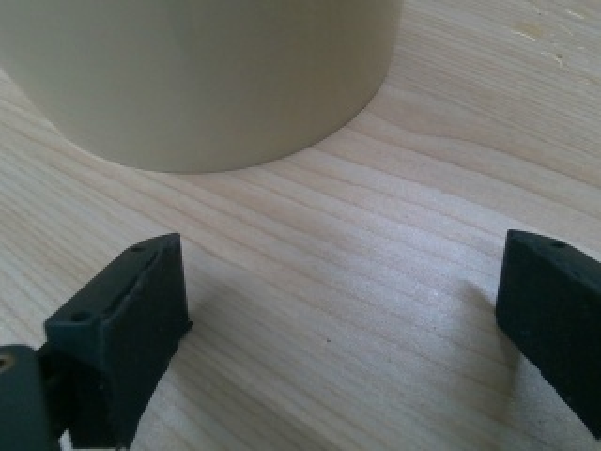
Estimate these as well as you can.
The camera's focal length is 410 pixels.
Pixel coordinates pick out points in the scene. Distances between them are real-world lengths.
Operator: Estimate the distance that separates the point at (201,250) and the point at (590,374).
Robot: 0.088 m
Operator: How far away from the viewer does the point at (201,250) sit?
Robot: 0.110 m
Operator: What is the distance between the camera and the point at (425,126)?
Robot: 0.130 m
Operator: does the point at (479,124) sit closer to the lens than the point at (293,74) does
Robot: Nope
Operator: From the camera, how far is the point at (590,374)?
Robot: 0.064 m
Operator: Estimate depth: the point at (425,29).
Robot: 0.154 m
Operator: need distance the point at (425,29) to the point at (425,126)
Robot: 0.050 m
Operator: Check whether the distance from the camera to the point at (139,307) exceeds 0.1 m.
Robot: Nope
